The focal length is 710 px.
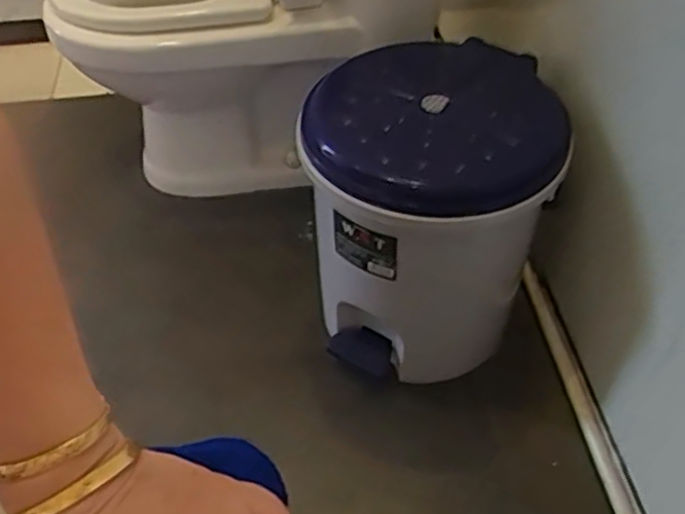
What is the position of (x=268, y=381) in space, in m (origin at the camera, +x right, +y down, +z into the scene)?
(-0.091, 0.154, 0.878)

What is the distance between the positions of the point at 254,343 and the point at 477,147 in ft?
1.353

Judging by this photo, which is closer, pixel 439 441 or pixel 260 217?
pixel 439 441

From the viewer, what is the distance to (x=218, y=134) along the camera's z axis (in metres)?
1.044

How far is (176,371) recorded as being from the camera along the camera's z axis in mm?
910

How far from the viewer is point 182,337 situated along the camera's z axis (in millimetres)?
954

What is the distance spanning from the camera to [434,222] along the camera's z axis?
2.069 ft

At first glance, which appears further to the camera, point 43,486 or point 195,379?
point 195,379

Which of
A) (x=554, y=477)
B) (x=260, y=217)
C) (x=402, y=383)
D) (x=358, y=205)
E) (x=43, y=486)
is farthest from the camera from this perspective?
(x=260, y=217)

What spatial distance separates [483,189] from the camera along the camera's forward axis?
0.627m

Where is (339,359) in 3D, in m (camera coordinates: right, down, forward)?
(-0.003, 0.124, 0.863)

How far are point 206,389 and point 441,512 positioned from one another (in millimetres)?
320

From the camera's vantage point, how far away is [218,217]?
106.4 centimetres

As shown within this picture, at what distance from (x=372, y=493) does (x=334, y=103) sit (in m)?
0.423

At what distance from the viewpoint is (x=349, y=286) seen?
2.538 ft

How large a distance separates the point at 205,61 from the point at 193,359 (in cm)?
37.8

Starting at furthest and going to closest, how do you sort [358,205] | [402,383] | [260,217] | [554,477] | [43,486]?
1. [260,217]
2. [402,383]
3. [554,477]
4. [358,205]
5. [43,486]

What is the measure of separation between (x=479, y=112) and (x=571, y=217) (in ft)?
0.736

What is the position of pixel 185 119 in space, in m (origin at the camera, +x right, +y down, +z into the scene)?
(-0.227, -0.199, 1.029)

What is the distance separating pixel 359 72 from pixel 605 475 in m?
0.501

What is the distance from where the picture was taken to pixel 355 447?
81.8 centimetres

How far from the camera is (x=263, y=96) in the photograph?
0.986 metres
